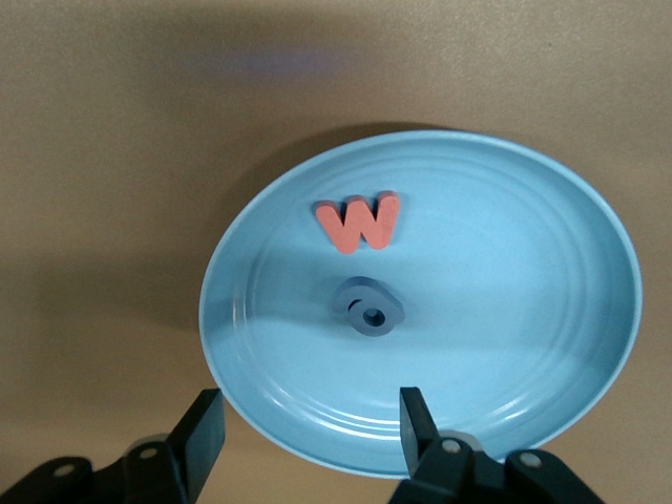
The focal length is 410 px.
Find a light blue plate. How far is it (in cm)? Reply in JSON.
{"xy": [504, 348], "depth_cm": 21.2}
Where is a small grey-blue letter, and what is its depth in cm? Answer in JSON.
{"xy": [370, 309], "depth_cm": 20.1}
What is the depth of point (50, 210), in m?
0.189
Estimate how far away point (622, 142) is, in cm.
16.4
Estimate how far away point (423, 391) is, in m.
0.229
